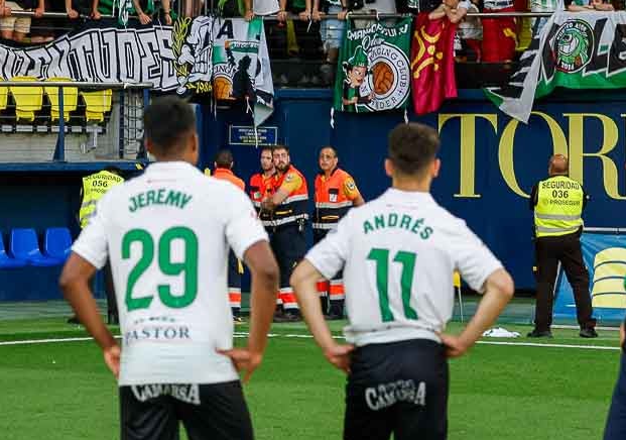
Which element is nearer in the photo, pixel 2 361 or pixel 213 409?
pixel 213 409

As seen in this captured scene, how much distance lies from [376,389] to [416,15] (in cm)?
1964

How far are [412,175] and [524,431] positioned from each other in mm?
6891

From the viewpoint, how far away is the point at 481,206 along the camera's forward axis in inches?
1114

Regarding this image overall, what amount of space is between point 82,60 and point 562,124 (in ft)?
22.0

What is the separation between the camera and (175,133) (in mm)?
7928

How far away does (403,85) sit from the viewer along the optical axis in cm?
2792

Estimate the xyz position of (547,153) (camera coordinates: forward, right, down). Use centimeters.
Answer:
(2767, 324, -91)

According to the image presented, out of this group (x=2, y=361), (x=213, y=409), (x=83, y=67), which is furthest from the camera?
(x=83, y=67)

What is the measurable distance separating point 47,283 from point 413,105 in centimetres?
577

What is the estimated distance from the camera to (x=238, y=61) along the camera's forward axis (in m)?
28.6

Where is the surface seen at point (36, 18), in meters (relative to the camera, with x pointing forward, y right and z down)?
(28.19, -3.82, -2.79)

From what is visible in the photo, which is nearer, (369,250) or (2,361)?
(369,250)

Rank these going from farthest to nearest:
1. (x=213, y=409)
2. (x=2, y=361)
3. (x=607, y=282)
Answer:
(x=607, y=282)
(x=2, y=361)
(x=213, y=409)

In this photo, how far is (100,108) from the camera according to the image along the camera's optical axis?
28.9m

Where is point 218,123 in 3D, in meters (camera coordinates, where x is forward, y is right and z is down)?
(29.54, -1.38, -1.41)

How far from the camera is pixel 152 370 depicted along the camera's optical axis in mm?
7819

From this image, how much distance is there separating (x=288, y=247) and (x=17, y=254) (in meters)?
4.19

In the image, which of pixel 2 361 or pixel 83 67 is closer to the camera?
pixel 2 361

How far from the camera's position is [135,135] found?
1148 inches

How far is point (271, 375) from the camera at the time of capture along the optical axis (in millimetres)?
18802

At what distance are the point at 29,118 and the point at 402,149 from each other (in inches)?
804

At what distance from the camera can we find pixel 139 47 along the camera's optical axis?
1118 inches
